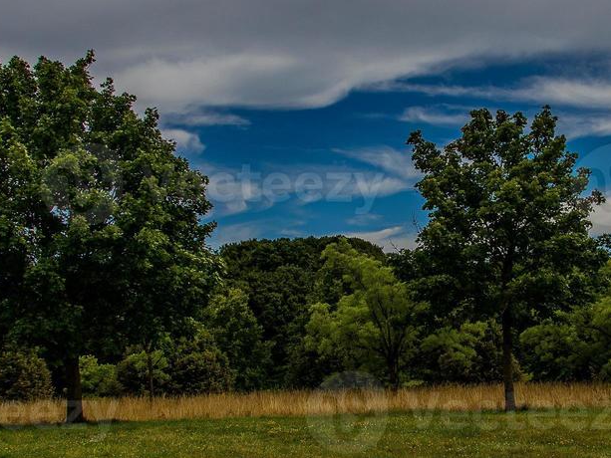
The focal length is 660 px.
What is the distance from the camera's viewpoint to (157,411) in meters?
29.8

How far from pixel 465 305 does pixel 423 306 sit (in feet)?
7.31

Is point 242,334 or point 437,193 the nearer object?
point 437,193

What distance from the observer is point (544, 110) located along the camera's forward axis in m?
28.9

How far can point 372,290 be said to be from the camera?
38781 mm

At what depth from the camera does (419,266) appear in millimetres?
28899

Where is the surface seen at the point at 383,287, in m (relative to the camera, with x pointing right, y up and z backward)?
(4.79, -3.43, -38.42)

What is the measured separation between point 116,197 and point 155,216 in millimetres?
1735

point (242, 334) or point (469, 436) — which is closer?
point (469, 436)

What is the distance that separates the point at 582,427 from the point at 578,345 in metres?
22.4

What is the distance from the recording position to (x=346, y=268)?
1589 inches

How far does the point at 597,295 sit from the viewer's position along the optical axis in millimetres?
26906

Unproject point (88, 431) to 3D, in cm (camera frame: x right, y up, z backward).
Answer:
(-724, -702, -2457)

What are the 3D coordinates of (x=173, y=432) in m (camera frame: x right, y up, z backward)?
(-4.33, -7.09, -24.16)

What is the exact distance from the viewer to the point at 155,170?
27489mm

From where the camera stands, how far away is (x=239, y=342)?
78.9 meters

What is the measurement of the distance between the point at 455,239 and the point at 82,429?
15782mm

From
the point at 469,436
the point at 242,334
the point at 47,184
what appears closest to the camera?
the point at 469,436

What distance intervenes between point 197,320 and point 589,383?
19894mm

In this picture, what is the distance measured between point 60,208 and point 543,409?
20.9 meters

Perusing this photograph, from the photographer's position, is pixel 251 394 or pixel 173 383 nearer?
pixel 251 394

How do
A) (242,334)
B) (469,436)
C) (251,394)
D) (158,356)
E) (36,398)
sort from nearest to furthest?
(469,436) < (251,394) < (36,398) < (158,356) < (242,334)

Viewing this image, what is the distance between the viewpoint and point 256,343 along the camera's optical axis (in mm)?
81197
